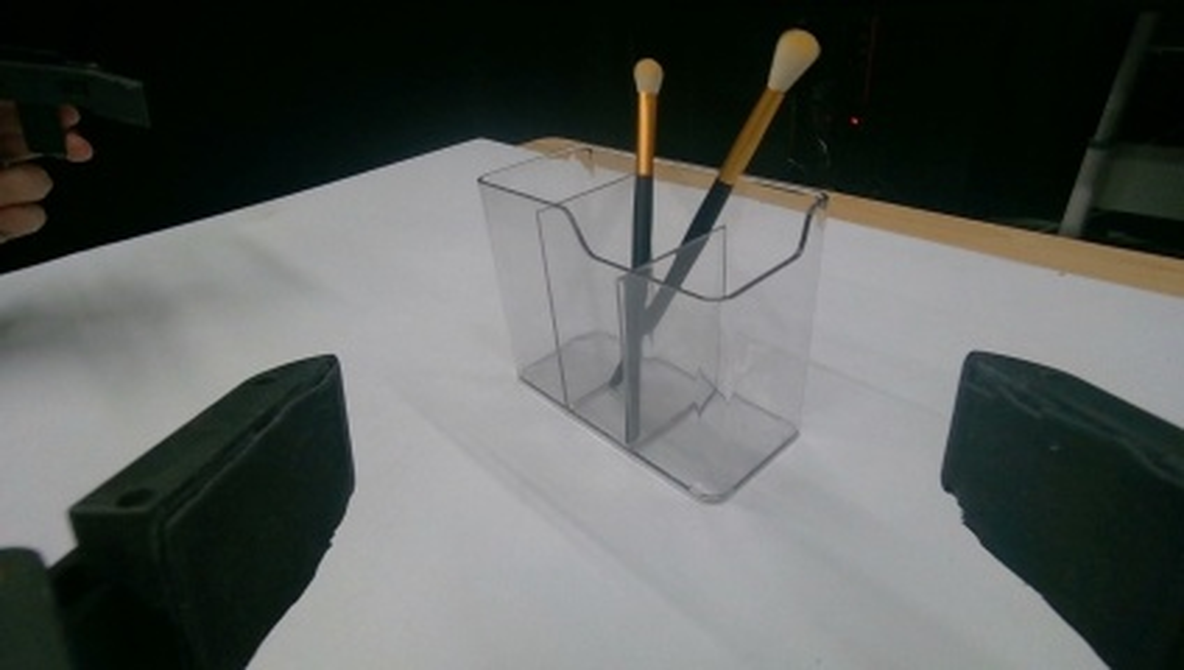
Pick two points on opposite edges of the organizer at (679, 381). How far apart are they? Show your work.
Actual size ≈ 13.2 cm
Edge pixels: (503, 307), (808, 342)
Apparent size = sqrt((808 - 503)^2 + (342 - 307)^2) = 307 px
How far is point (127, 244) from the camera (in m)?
0.525
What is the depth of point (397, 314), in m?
0.376
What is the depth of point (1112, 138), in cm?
128.6
